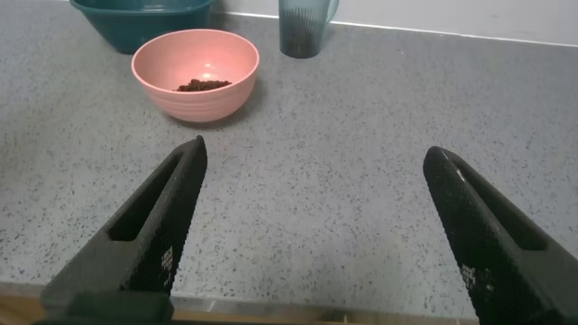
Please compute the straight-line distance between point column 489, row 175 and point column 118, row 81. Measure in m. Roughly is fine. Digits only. 0.51
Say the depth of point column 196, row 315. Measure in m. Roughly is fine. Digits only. 0.24
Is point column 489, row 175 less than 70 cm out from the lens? Yes.
